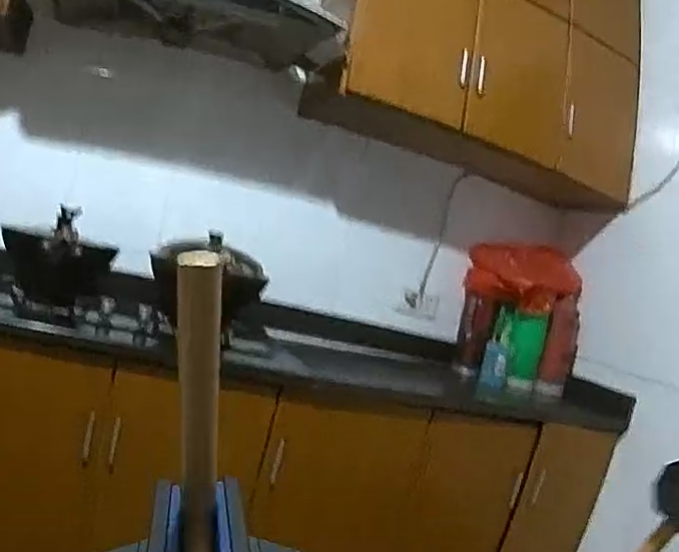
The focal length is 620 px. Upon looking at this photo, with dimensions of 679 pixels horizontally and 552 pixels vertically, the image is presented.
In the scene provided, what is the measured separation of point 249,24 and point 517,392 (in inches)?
52.90

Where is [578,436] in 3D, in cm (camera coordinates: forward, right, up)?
(174.8, 74.8, -45.7)

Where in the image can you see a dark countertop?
(348, 362)

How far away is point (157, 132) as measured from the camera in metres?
1.796

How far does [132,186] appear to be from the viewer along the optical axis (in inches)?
69.87

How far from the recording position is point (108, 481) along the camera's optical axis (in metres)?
1.256

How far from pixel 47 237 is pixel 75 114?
0.569 meters

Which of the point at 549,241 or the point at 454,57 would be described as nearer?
the point at 454,57

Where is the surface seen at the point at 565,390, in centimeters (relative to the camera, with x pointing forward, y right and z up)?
(209.6, 82.5, -38.1)

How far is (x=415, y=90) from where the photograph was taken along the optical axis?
5.555ft

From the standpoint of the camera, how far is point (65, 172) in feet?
5.569

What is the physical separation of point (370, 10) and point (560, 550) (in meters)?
1.725

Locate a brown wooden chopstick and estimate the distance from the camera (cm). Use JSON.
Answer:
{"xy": [201, 382], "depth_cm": 10.0}

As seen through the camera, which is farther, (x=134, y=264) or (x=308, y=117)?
(x=308, y=117)

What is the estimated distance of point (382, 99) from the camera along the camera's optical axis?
5.445ft

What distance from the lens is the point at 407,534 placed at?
5.098 feet

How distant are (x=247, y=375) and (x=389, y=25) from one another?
1039mm

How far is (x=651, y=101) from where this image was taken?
198.6 centimetres

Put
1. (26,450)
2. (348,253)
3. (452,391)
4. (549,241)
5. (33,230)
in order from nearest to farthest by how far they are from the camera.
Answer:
(26,450) < (33,230) < (452,391) < (348,253) < (549,241)
